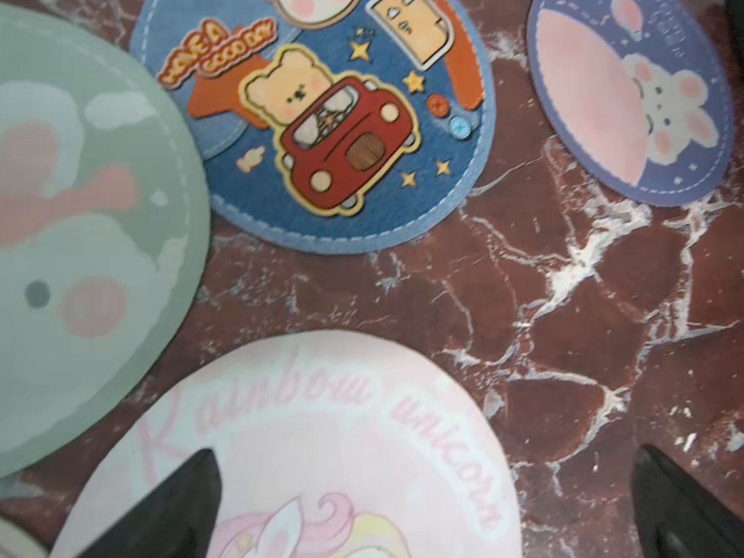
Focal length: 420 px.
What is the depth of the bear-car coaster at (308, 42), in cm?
23.3
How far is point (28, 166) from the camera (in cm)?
16.3
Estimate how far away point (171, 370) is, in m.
0.165
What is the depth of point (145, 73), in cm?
18.3
